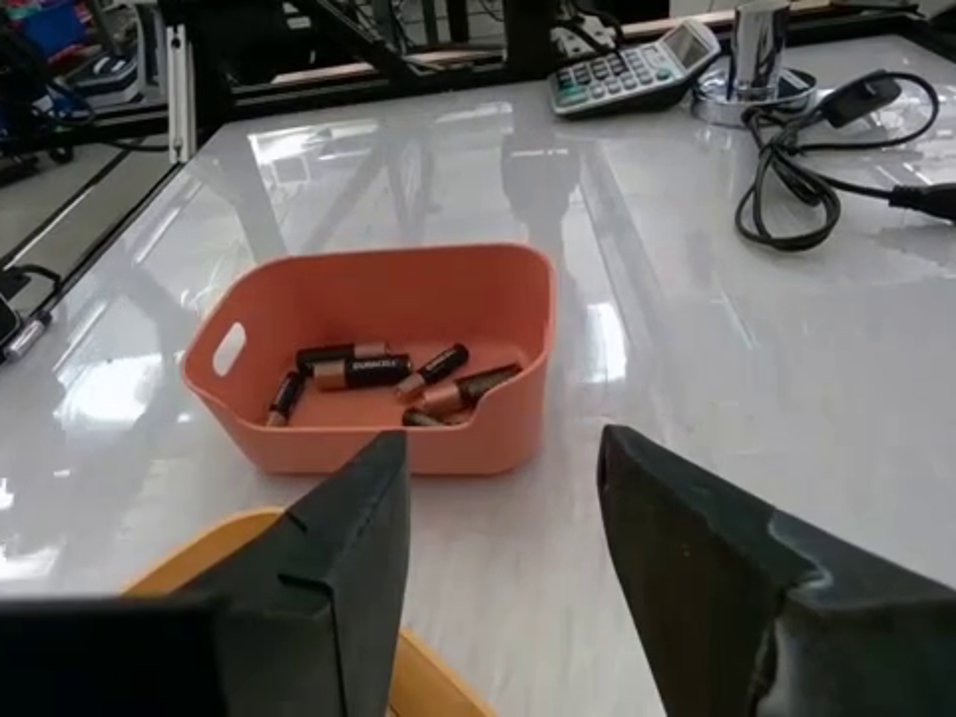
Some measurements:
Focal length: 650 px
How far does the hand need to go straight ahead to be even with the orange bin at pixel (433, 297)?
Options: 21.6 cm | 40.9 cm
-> 21.6 cm
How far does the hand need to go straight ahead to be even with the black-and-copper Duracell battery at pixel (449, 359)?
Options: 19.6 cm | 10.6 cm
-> 19.6 cm
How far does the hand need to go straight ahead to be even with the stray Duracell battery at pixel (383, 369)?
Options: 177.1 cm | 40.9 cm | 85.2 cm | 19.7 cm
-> 19.7 cm
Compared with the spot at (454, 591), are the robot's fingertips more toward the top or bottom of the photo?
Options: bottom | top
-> top
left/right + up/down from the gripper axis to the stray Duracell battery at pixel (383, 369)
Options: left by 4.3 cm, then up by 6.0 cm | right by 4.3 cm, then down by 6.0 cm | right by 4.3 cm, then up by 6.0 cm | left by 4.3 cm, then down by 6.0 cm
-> left by 4.3 cm, then down by 6.0 cm
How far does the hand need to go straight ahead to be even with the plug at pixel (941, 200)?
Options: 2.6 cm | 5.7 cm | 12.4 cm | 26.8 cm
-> 26.8 cm
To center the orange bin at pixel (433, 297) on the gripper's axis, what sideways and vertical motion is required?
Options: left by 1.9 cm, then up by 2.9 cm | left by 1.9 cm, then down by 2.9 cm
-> left by 1.9 cm, then down by 2.9 cm
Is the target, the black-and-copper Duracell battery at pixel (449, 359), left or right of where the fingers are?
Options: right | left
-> left
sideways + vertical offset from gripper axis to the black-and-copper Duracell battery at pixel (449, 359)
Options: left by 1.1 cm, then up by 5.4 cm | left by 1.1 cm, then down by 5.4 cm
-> left by 1.1 cm, then down by 5.4 cm
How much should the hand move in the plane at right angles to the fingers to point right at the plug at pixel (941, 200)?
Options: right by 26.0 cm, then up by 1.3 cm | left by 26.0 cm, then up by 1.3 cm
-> right by 26.0 cm, then up by 1.3 cm
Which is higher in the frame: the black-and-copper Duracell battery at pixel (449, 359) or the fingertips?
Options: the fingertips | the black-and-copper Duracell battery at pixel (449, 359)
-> the black-and-copper Duracell battery at pixel (449, 359)
